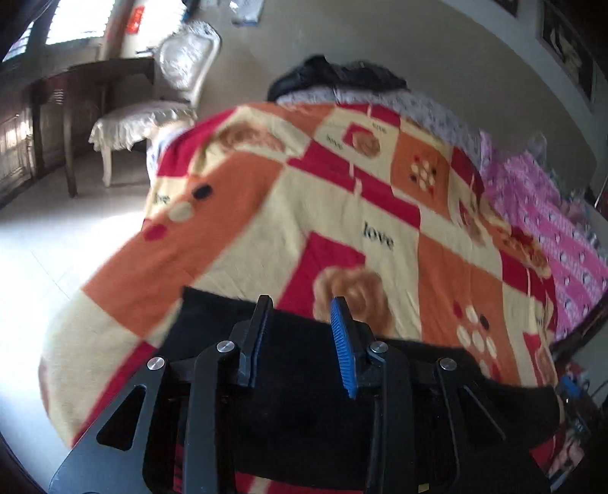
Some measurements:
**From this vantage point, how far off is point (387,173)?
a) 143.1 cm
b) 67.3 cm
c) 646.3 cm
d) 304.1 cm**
b

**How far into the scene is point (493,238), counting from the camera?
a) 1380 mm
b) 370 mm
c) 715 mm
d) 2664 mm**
c

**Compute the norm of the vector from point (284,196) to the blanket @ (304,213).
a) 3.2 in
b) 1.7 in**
b

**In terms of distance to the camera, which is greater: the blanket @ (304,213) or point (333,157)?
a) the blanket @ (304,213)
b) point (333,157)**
b

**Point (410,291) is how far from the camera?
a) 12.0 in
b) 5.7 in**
a

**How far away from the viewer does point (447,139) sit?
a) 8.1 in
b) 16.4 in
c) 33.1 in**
c

